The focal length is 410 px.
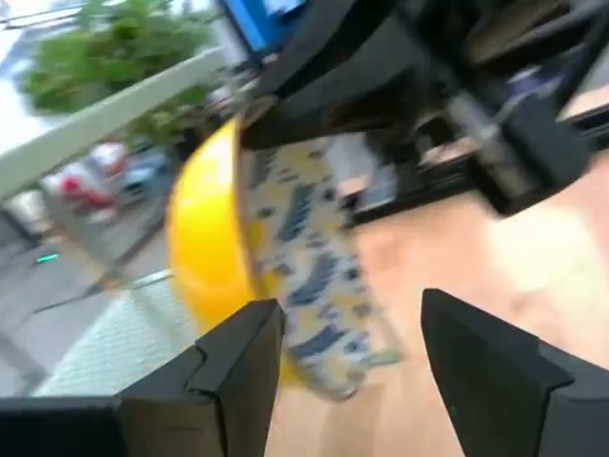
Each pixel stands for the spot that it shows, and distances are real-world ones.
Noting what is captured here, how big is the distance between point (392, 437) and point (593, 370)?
0.279 meters

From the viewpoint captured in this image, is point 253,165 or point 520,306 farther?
point 520,306

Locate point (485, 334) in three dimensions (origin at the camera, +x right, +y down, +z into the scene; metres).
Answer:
(0.033, 0.020, 0.075)

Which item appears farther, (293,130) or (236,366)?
(293,130)

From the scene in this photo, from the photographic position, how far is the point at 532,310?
1.090ft

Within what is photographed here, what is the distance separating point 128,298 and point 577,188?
467mm

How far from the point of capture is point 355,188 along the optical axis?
2.219 feet

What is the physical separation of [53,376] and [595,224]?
1.566 feet

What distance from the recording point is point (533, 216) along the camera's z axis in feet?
1.402

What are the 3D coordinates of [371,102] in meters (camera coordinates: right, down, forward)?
(0.027, -0.051, 0.167)

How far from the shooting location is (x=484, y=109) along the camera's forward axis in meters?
0.160

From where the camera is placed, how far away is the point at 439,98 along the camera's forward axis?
0.540 feet

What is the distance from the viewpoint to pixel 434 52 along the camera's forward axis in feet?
0.502

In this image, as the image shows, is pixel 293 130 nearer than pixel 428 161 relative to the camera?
Yes

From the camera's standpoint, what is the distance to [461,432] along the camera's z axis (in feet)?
0.272

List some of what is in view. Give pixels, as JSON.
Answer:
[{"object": "held bowl", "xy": [282, 255]}]

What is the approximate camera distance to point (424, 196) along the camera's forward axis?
55.3 cm

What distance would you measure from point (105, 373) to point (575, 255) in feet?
1.314
